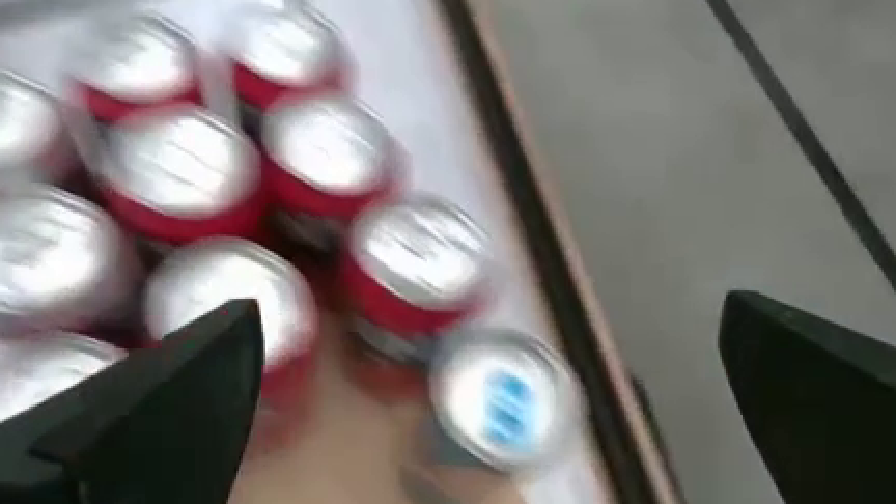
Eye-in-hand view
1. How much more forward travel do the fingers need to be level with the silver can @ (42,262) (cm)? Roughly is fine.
~14cm
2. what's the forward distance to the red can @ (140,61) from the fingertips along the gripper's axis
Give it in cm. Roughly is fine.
~23cm
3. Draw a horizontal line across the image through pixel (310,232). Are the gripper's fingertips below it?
yes
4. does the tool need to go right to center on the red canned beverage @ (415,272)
no
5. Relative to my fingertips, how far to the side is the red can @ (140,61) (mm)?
left 146mm
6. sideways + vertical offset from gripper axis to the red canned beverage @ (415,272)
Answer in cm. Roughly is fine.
left 2cm / down 6cm
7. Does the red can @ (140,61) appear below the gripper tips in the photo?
no
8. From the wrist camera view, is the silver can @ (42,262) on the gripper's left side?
yes
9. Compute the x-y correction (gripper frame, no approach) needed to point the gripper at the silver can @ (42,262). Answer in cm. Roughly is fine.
left 16cm / down 5cm
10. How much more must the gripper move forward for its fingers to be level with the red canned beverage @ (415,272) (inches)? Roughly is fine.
~6in
